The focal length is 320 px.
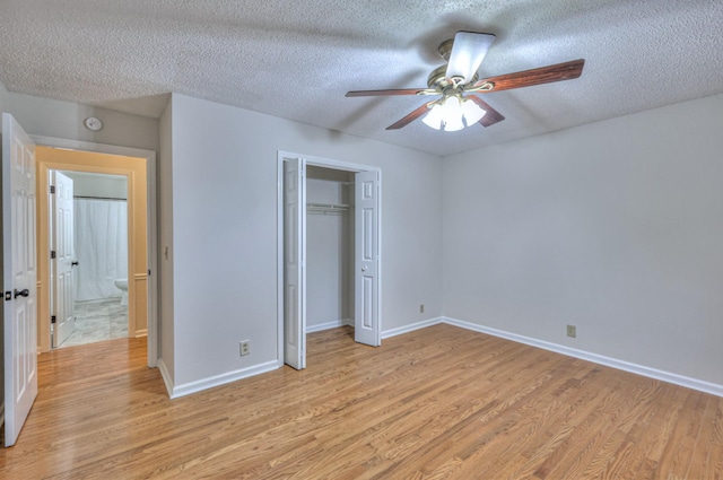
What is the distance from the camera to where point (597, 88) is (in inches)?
101

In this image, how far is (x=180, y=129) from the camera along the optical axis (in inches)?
105

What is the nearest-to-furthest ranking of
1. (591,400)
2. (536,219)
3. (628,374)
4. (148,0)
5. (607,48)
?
1. (148,0)
2. (607,48)
3. (591,400)
4. (628,374)
5. (536,219)

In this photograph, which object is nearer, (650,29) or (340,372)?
(650,29)

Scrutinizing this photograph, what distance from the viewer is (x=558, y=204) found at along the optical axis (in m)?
3.62

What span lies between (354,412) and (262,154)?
94.4 inches

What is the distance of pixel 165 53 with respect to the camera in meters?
2.08

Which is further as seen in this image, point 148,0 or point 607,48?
point 607,48

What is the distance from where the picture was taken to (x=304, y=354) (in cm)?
315

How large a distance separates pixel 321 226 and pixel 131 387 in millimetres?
2677

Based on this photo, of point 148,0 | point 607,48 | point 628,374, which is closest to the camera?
point 148,0

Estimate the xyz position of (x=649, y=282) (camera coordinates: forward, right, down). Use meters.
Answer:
(3.03, 2.70, 0.40)

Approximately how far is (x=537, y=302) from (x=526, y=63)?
106 inches

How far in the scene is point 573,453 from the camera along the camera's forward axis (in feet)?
6.48

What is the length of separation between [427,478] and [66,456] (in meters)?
2.14

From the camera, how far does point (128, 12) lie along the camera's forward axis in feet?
5.54

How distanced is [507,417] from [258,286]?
2338mm

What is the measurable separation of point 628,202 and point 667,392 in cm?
170

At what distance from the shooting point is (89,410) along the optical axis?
95.7 inches

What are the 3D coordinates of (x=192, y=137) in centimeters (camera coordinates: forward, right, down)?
(271, -142, -87)

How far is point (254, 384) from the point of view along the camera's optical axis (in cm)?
285

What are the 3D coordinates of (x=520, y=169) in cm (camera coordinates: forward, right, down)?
(395, 194, -86)

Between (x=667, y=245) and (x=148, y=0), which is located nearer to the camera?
(x=148, y=0)
